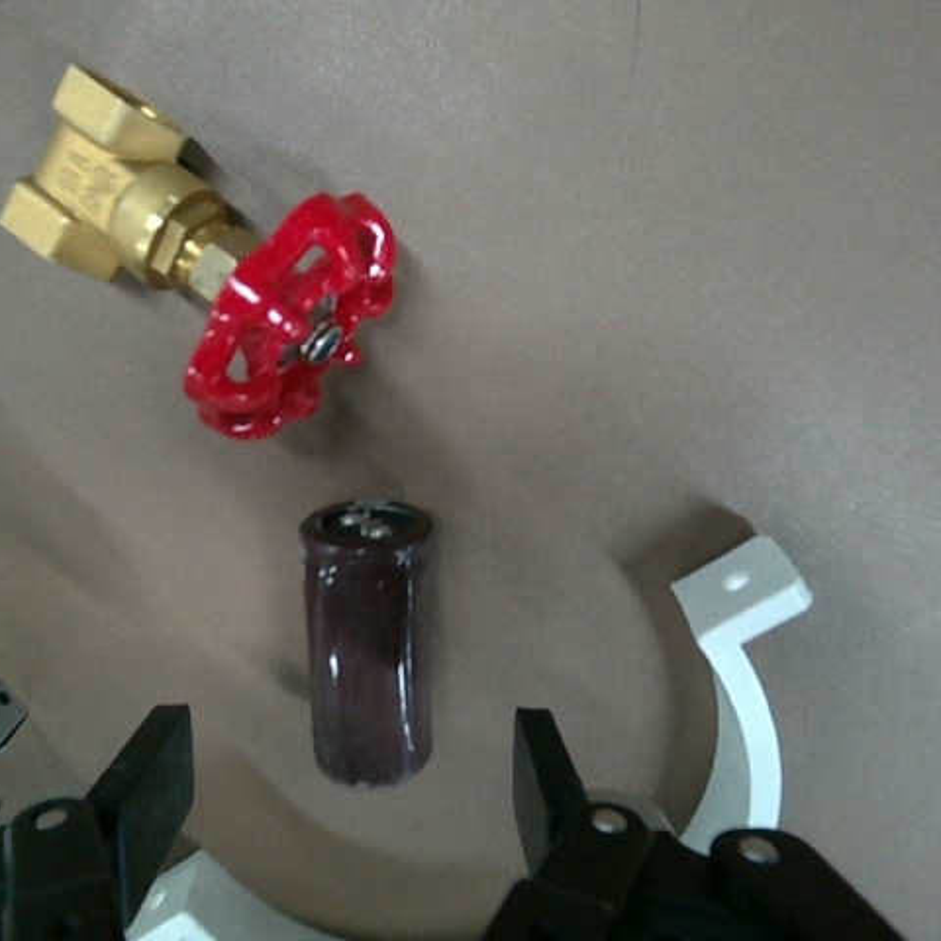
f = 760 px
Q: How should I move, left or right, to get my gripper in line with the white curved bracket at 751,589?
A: right
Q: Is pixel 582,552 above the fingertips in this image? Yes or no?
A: Yes
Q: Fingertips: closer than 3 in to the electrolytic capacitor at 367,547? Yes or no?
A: Yes
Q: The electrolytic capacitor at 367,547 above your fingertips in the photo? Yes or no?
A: Yes
